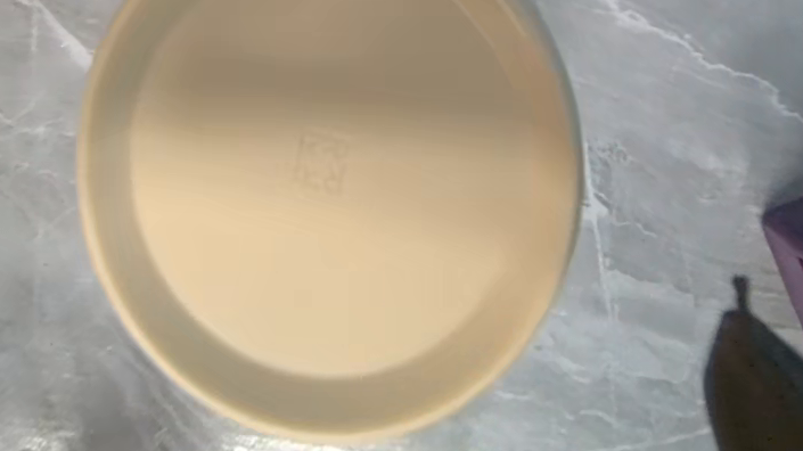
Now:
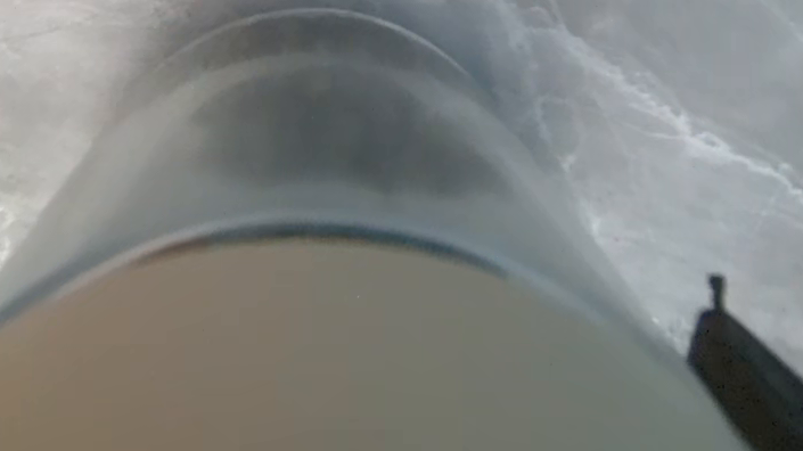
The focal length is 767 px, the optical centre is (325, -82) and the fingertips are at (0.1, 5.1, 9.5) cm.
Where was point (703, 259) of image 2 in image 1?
[631, 100]
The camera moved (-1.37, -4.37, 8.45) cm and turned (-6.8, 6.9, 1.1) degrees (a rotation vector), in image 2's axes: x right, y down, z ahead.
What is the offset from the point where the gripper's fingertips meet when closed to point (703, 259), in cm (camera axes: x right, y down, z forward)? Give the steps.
Match in image 1: (631, 100)
Lens distortion: small
Corrected for the turn = (631, 100) rotated by (6.8, -6.9, -1.1) degrees = (526, -4)
Parallax in y = -4 − 259 = -263 px
Pixels from centre = -4 − (-82) = 78 px
Depth = (focal length × move down − pixels from centre × move ahead) / parallax = (767 × (-4.37) − 78 × 8.45) / (-263) = (-3351.79 − 659.1) / (-263) = -4010.89 / (-263) = 15.3 cm
Right of the camera ≈ 7.5 cm
Down from the camera ≈ 6.3 cm
Offset = (right, down, depth) − fingertips = (7.5, 6.3, 15.3) − (0.1, 5.1, 9.5) = (7.4, 1.2, 5.8) cm
Between the fingers? no
